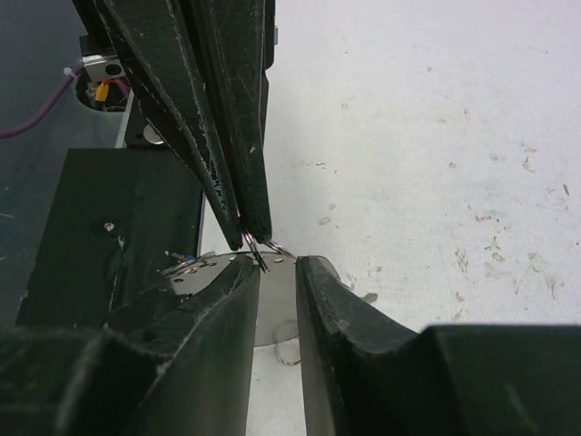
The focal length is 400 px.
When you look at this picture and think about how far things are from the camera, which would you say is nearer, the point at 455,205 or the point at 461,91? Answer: point at 455,205
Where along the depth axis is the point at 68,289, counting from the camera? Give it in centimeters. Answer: 31.5
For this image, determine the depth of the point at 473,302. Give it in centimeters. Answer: 32.4
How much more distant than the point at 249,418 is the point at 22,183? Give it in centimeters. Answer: 8.5
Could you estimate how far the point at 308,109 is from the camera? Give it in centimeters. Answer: 42.0
